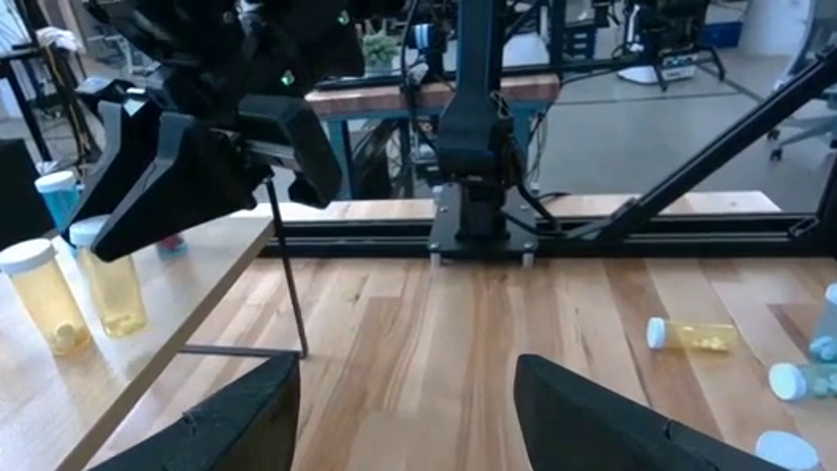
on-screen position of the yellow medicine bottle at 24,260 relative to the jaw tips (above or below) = above
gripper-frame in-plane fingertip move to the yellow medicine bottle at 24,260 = 19.0 cm left, then 2.1 cm down
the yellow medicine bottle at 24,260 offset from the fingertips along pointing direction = 15.5 cm
